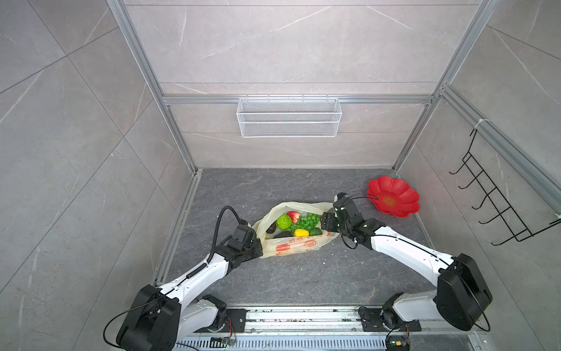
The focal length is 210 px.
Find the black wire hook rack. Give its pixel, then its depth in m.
(471, 161), 0.774 m
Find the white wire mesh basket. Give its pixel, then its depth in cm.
(263, 120), 90.1 cm
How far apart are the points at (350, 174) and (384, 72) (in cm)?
52.7
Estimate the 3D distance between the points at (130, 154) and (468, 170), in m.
1.232
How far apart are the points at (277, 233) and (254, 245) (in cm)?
19.1
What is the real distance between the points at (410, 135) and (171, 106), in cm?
118.0
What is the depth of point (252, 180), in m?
1.173
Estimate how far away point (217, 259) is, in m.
0.583
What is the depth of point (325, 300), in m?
0.797
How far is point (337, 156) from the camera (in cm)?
121.3
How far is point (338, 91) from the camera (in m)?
0.930
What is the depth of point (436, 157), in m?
0.963
